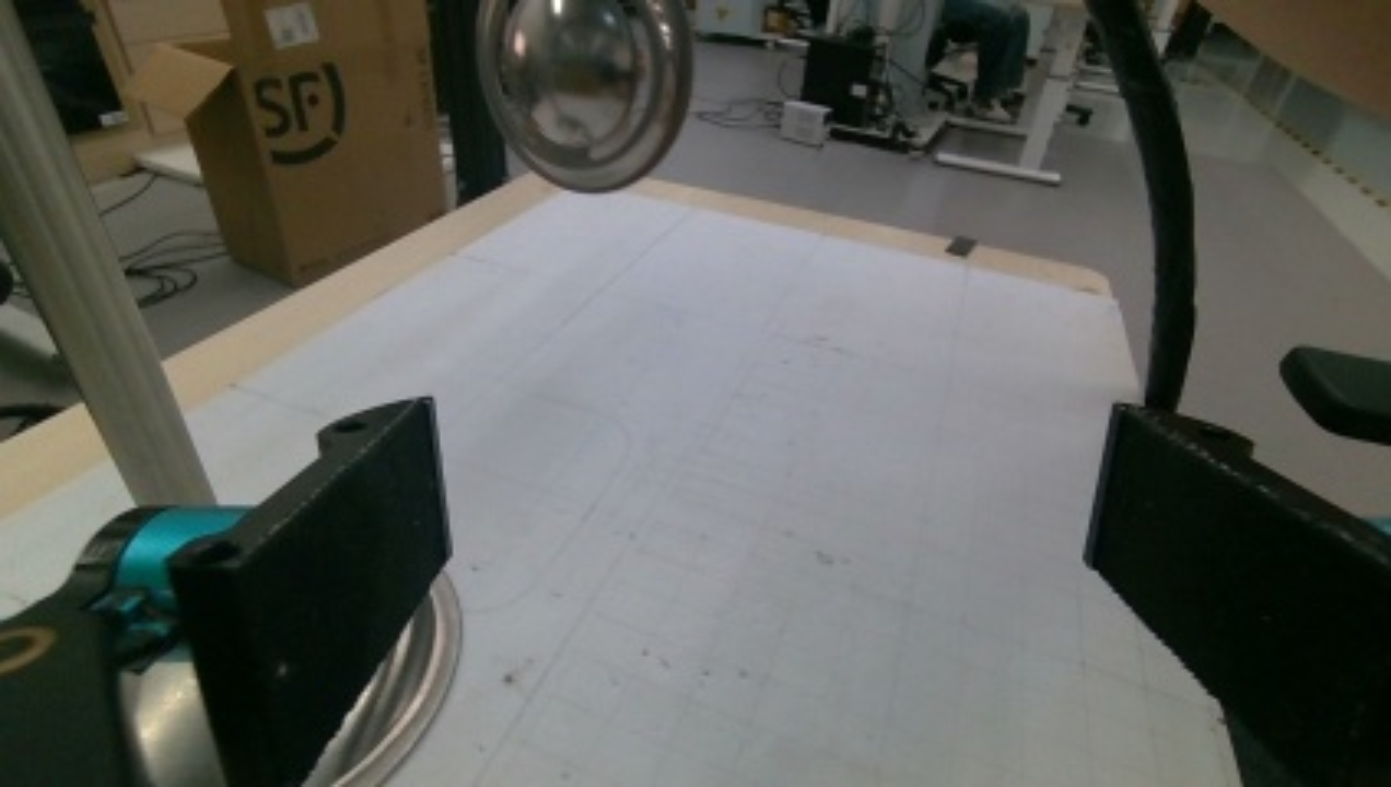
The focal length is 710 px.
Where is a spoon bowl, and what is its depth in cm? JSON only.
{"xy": [585, 73], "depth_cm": 19.7}
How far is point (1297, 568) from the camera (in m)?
0.06
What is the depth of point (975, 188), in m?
2.94
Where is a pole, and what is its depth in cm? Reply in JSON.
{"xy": [80, 313], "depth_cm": 17.3}
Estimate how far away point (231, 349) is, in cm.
43.4
